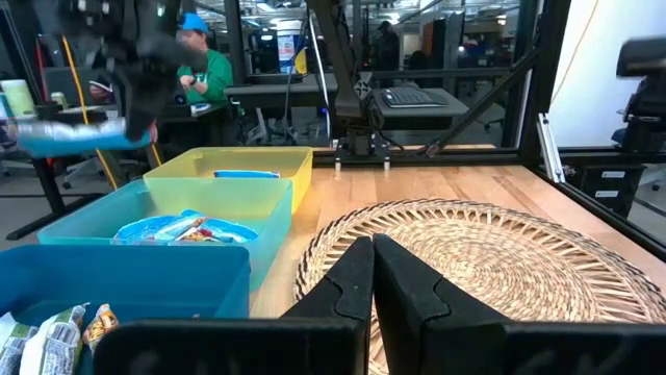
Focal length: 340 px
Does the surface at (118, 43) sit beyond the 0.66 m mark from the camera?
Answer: No
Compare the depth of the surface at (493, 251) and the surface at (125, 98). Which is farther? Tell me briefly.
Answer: The surface at (493, 251), by depth.
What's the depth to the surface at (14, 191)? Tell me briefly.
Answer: It's roughly 3.162 m from the lens.
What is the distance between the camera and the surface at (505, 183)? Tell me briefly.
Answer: Close to 0.643 m.
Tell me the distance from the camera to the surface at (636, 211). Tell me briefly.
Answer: Its depth is about 0.780 m.
